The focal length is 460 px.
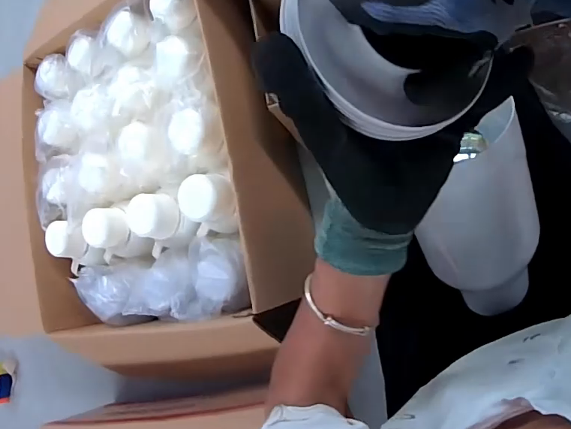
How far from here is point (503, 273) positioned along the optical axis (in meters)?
0.417

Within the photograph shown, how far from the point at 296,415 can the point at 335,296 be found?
111mm

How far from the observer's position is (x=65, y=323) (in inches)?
37.11

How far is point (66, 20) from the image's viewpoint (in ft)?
2.956

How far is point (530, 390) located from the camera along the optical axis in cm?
29.1

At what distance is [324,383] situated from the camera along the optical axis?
0.350 m

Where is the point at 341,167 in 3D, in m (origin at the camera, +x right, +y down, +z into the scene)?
(0.029, -0.024, 0.242)

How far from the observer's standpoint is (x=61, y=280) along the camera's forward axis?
96.3cm

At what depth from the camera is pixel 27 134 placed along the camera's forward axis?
0.959 m

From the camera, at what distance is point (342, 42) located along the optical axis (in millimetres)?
225

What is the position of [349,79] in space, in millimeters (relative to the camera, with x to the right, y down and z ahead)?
(33, -69, 229)

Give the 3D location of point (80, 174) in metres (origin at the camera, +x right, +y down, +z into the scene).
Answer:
(-0.422, -0.071, 0.883)

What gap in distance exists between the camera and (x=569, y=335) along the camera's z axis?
329 mm
